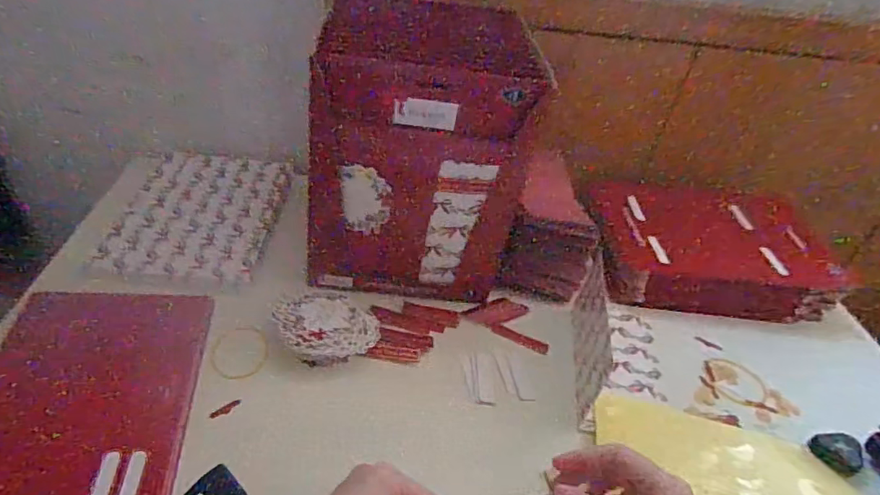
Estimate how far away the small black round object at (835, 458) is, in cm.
47.9
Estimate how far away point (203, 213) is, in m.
0.640
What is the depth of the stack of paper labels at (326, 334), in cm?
51.3
